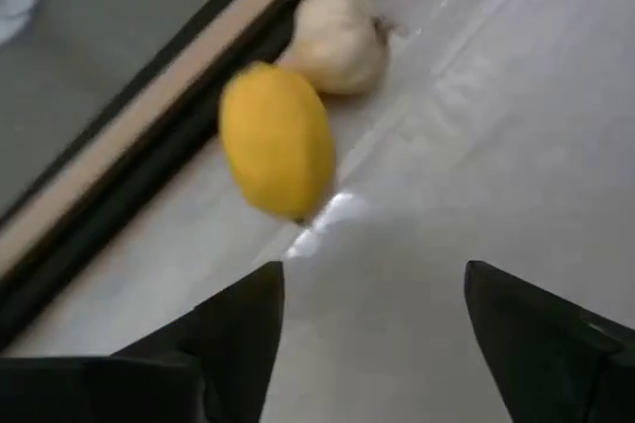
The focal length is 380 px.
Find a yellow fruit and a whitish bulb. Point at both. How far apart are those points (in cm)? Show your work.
Yellow fruit: at (277, 138), depth: about 15.3 cm
Whitish bulb: at (337, 52), depth: about 15.8 cm
Gap across the image: about 4.4 cm
Depth gap = 15.8 - 15.3 = 0.5 cm
Distance = sqrt(gap across the image^2 + depth gap^2) = sqrt(4.4^2 + 0.5^2) = 4.4 cm
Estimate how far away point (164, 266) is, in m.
0.196
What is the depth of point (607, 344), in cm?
6.1
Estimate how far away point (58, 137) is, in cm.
107.9
